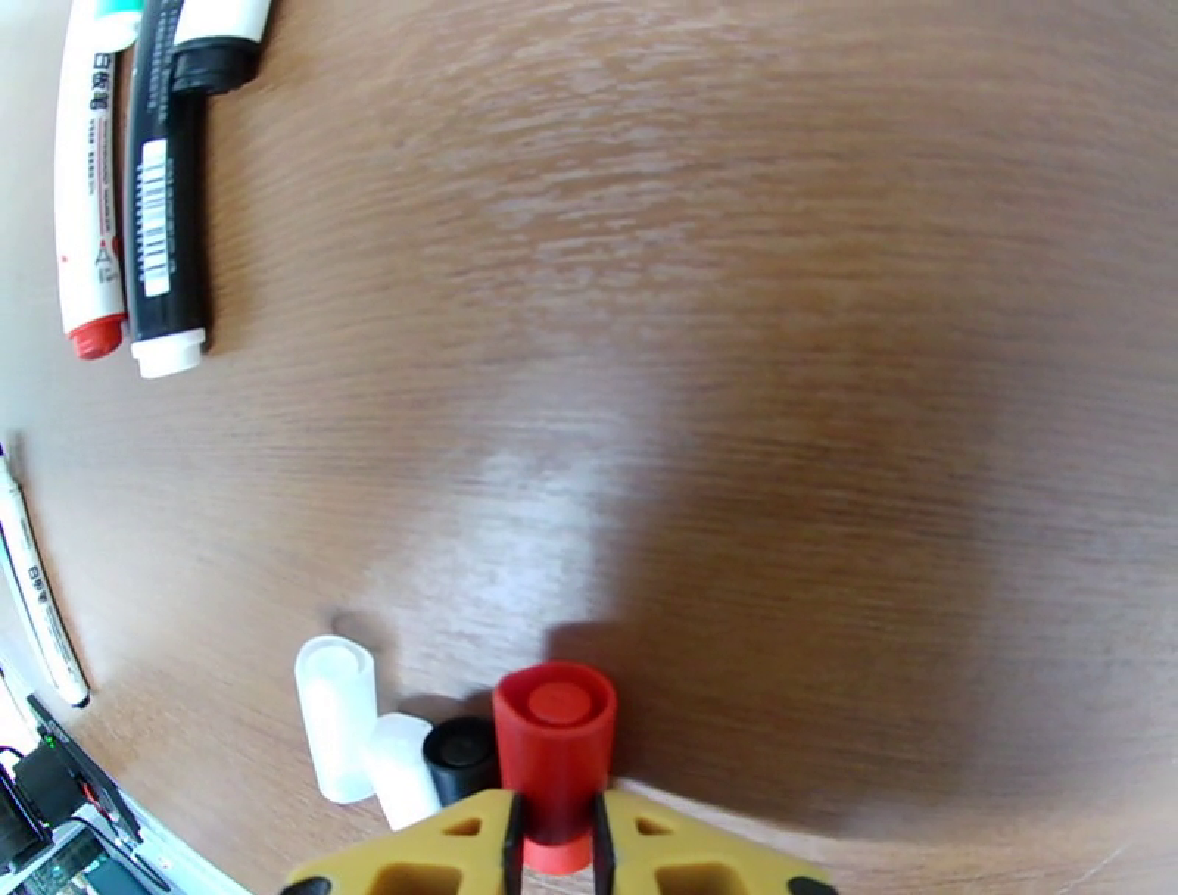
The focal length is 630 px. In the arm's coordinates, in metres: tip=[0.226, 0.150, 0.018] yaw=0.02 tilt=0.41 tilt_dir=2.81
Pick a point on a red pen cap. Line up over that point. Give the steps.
Red pen cap: pixel (554, 735)
Going straight down, the gripper lands at: (587, 803)
Offset right in the image ~ -0.003 m
Offset up in the image ~ 0.018 m
Image right, in the arm's axes = (cos(yaw), sin(yaw)) = (cos(0.02), sin(0.02)) = (1.000, 0.020)
Image up, in the arm's axes = (-sin(yaw), cos(yaw)) = (-0.020, 1.000)
Move = offset right * image right + offset up * image up = -0.003 * (1.000, 0.020) + 0.018 * (-0.020, 1.000) = (-0.003, 0.018) m
Target = tip + move = (0.226, 0.150) + (-0.003, 0.018) = (0.223, 0.168) m
Distance to move = sqrt((-0.003)**2 + 0.018**2) = 0.018 m
Already lined up (within 0.02 m)? 0.018 < 0.02, so yes
